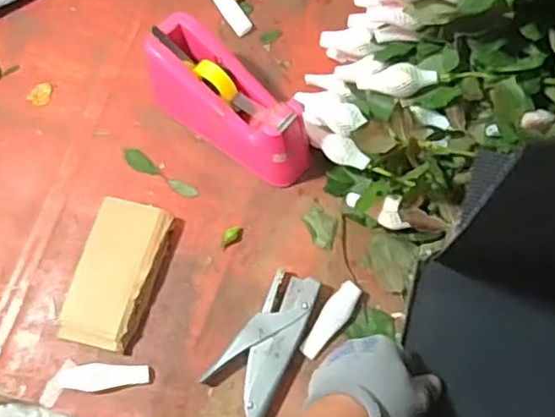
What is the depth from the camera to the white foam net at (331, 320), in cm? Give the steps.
Edge pixels: (355, 284), (306, 358)
Actual span across the line of sight ≈ 9.2 cm
Apparent span = √((355 − 306)² + (358 − 284)²) = 89 px
Focal length ≈ 620 px
Distance from the camera = focal length × actual span ÷ apparent span = 620 × 9.2 ÷ 89 = 64.1 cm
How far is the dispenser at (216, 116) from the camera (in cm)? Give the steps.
Edge pixels: (146, 39), (307, 170)
Actual span across the line of sight ≈ 22.9 cm
Apparent span = √((307 − 146)² + (170 − 39)²) = 208 px
Distance from the camera = focal length × actual span ÷ apparent span = 620 × 22.9 ÷ 208 = 68.3 cm
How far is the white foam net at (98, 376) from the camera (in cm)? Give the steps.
Edge pixels: (57, 377), (151, 377)
Actual span across the line of sight ≈ 9.4 cm
Apparent span = 151 − 57 = 94 px
Distance from the camera = focal length × actual span ÷ apparent span = 620 × 9.4 ÷ 94 = 62.0 cm
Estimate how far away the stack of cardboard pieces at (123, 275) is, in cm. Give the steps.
Edge pixels: (143, 204), (89, 346)
Actual span across the line of sight ≈ 15.9 cm
Apparent span = √((143 − 89)² + (346 − 204)²) = 152 px
Distance from the camera = focal length × actual span ÷ apparent span = 620 × 15.9 ÷ 152 = 64.9 cm
